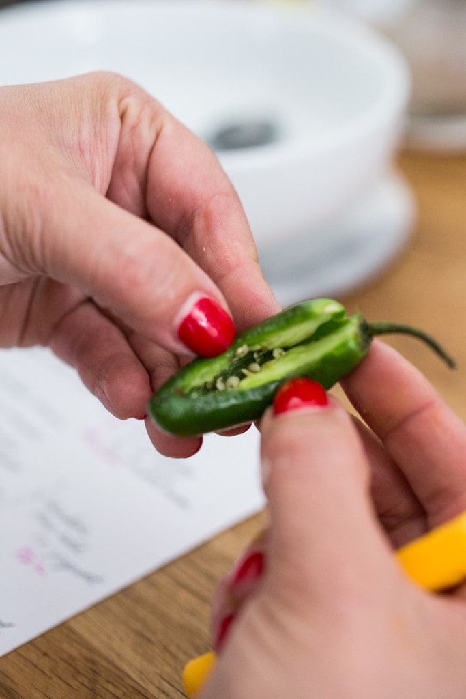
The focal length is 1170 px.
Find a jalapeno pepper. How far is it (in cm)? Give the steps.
Location: (268, 366)
Opposite edges: (151, 416), (419, 330)
Size in pixels = √((419 − 151)² + (416 − 330)²) = 281 px
Physical size ≈ 7.3 cm
Depth = focal length × physical size ÷ size in pixels = 1170 × 7.3 ÷ 281 = 30.4 cm
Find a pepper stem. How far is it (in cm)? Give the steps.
Location: (412, 332)
Opposite edges: (366, 323), (456, 362)
Size in pixels = √((456 − 366)² + (362 − 323)²) = 98 px
Physical size ≈ 2.6 cm
Depth = focal length × physical size ÷ size in pixels = 1170 × 2.6 ÷ 98 = 31.0 cm
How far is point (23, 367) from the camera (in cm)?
45.3
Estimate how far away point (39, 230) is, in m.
0.287
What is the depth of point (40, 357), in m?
0.460
